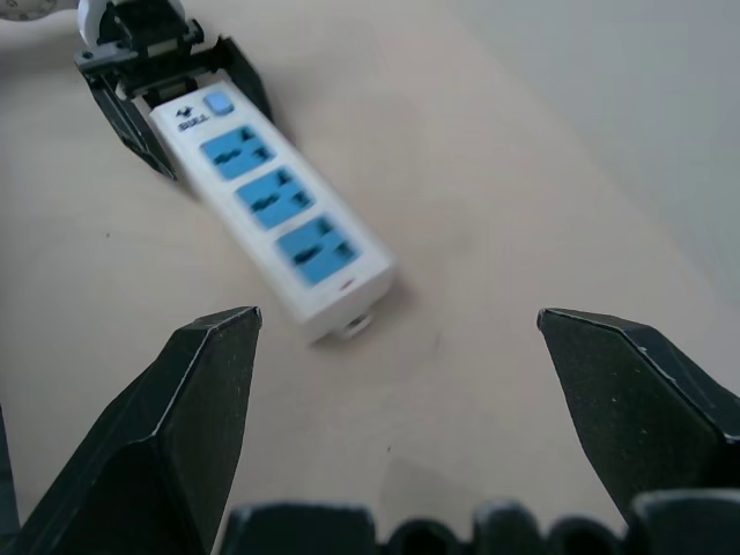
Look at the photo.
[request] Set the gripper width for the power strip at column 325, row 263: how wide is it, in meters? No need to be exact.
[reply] around 0.06m
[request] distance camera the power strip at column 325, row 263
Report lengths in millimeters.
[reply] around 230mm
